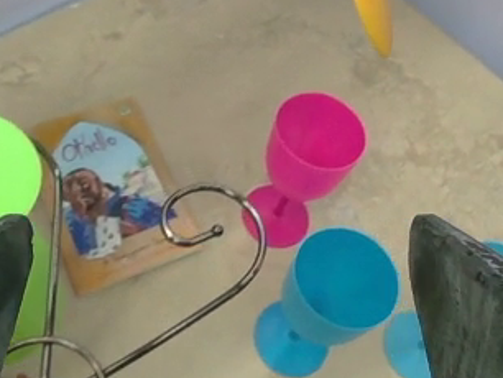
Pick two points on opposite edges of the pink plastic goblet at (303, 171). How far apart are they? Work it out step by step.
True size ≈ 6.8 cm
Endpoints: (268, 146), (331, 191)
Size in pixels = √((331 − 268)² + (191 − 146)²) = 77 px
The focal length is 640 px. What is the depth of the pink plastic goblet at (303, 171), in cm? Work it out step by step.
Depth = focal length × true size ÷ size in pixels = 640 × 6.8 ÷ 77 = 56.5 cm
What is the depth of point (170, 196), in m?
0.649
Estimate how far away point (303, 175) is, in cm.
55.3
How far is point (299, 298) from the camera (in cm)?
47.5
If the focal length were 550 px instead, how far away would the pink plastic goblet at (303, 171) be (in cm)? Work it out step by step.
Depth = focal length × true size ÷ size in pixels = 550 × 6.8 ÷ 77 = 48.6 cm
